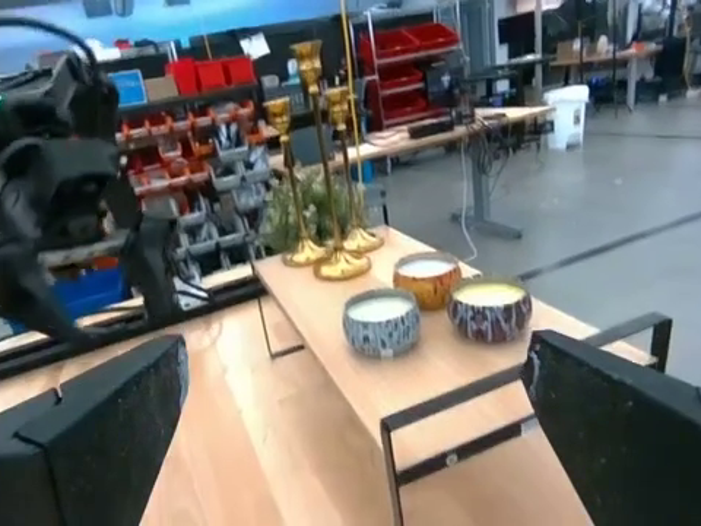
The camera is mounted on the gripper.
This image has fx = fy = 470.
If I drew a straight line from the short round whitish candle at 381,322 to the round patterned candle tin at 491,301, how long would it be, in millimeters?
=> 83 mm.
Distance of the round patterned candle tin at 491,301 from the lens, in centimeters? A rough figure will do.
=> 35 cm.
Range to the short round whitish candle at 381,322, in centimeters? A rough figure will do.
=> 36 cm.
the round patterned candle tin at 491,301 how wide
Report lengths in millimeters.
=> 59 mm.
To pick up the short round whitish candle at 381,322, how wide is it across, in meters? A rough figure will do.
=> 0.06 m.
